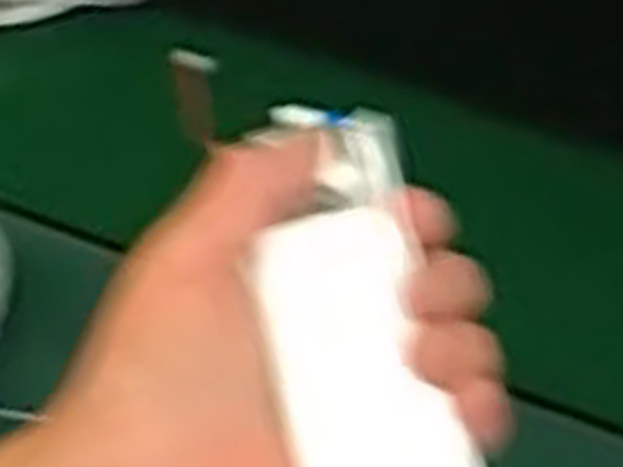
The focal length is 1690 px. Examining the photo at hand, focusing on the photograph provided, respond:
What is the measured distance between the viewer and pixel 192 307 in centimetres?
41.9

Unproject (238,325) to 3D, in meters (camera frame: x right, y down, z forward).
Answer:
(-0.018, 0.023, 0.420)

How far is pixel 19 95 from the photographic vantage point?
0.928 metres

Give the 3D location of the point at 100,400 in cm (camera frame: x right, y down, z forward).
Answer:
(-5.0, 4.0, 40.9)

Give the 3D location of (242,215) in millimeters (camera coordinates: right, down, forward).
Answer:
(-17, -4, 435)

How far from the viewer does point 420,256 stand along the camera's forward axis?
0.429 meters

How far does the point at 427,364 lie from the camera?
418mm

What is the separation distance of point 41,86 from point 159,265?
1.711 feet

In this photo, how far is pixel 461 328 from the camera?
419 millimetres

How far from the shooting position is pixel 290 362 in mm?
425

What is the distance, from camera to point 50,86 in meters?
0.927

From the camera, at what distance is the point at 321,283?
1.406 feet

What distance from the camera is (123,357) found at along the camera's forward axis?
0.412 metres

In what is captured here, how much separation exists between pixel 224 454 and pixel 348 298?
5.1cm

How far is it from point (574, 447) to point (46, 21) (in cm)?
37.0
